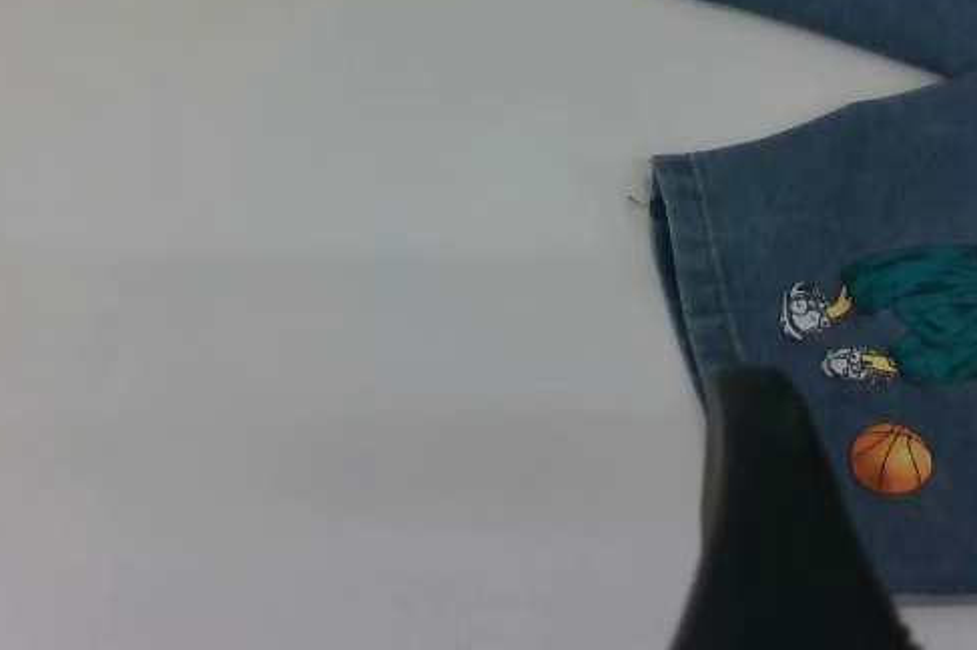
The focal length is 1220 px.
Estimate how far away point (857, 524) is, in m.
0.430
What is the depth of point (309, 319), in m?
0.488
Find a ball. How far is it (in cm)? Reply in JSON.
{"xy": [895, 458], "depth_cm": 44.3}
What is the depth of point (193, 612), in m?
0.422
